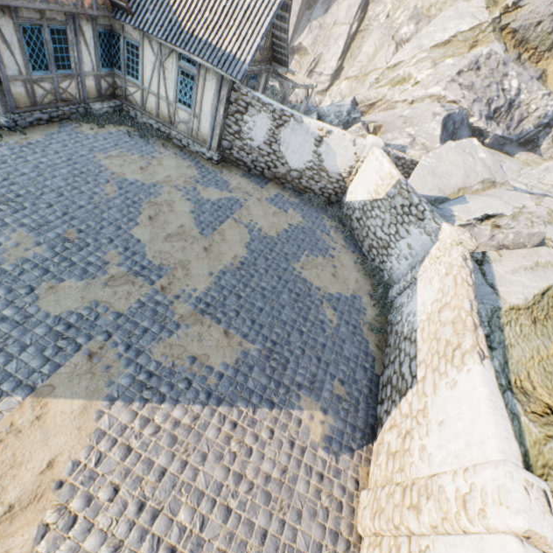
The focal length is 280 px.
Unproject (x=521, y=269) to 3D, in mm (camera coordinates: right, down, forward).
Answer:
(7473, -221, 8578)

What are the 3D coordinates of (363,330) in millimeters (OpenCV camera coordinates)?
(2691, 1668, 8645)

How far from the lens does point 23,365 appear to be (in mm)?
5123

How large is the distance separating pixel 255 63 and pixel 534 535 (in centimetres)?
1511

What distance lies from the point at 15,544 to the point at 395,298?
995cm

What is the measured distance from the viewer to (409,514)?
4.25 m

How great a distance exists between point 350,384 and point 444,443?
2.79m

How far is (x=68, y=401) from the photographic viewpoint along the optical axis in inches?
197

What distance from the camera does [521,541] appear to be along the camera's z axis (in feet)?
9.99

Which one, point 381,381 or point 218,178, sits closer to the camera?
point 381,381

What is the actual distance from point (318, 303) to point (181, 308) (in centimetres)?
411

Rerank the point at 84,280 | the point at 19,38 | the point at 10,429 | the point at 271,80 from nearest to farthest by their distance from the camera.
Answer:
the point at 10,429 < the point at 84,280 < the point at 19,38 < the point at 271,80

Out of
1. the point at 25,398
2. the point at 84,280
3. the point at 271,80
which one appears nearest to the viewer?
the point at 25,398

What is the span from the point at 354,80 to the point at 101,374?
113ft

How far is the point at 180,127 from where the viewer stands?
1201cm

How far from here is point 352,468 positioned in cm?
586

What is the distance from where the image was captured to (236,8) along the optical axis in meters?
9.69

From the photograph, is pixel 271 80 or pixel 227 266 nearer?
pixel 227 266

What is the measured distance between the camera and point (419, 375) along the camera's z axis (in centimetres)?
610

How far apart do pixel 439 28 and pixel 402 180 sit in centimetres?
2365

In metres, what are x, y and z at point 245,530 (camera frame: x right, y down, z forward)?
(-0.52, 4.25, 4.64)

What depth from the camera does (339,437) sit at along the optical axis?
621 centimetres

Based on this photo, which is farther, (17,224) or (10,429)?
(17,224)
